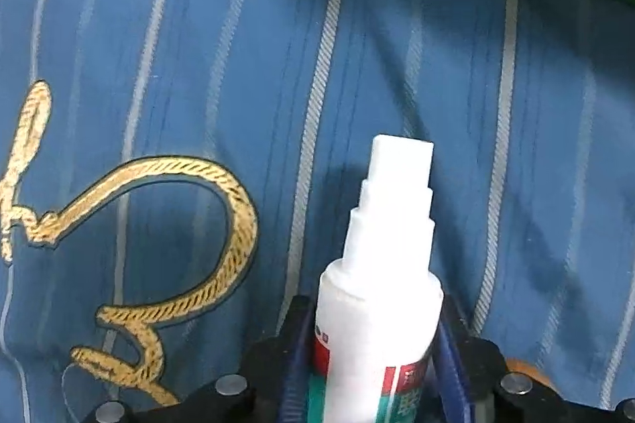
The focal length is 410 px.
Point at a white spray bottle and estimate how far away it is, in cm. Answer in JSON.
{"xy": [367, 347], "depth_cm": 8.6}
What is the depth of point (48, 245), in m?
0.110
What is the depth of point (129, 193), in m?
0.110
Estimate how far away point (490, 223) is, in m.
0.111
